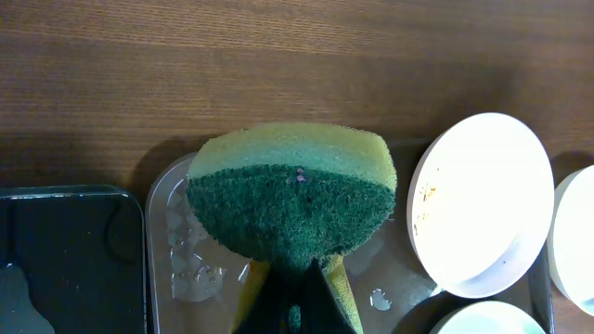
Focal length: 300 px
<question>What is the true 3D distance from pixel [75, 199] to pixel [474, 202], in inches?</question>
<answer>14.7 in</answer>
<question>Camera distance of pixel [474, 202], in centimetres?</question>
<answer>32.5 cm</answer>
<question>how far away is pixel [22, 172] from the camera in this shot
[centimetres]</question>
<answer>21.9 cm</answer>
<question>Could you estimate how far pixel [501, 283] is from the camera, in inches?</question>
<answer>12.6 in</answer>
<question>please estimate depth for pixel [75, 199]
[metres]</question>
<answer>0.226 m</answer>
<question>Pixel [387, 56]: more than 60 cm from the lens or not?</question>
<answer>No</answer>
